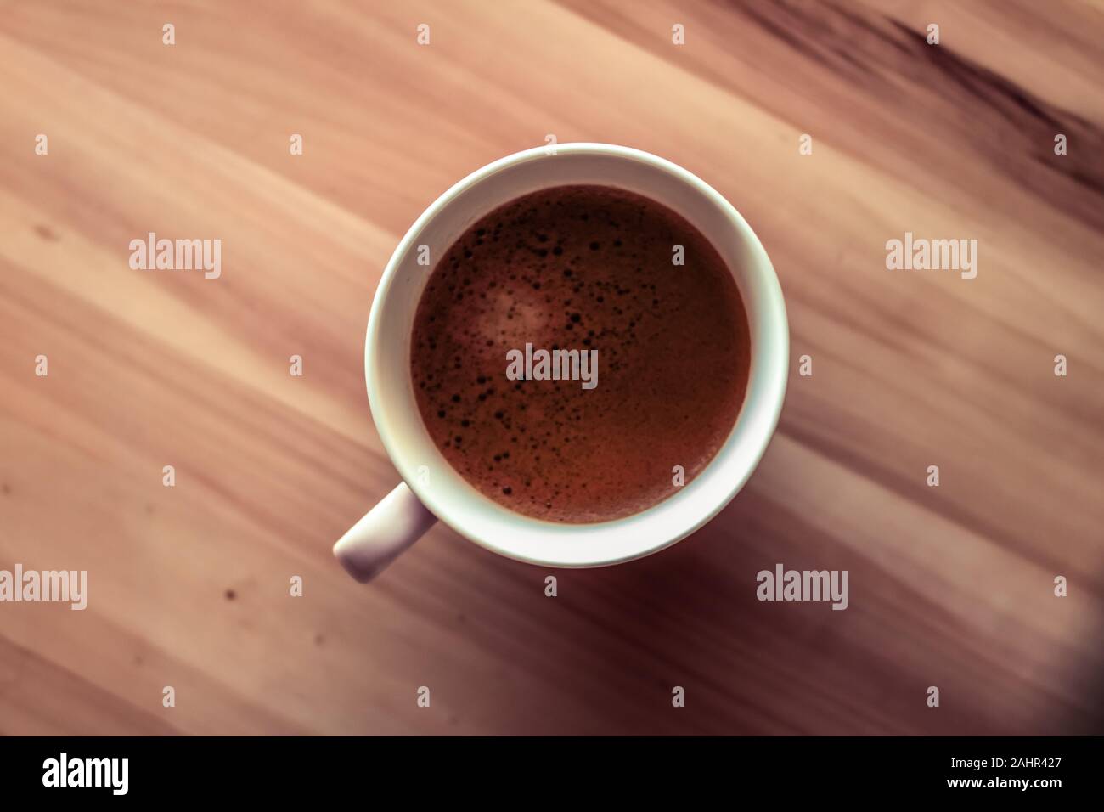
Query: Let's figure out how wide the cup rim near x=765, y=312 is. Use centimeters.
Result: Around 8.4 cm.
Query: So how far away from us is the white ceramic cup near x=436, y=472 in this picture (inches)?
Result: Around 8.9 in.
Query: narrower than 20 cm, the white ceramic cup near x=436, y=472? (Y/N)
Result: Y.
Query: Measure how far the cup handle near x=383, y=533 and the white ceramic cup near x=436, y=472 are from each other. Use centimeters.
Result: Around 2.0 cm.
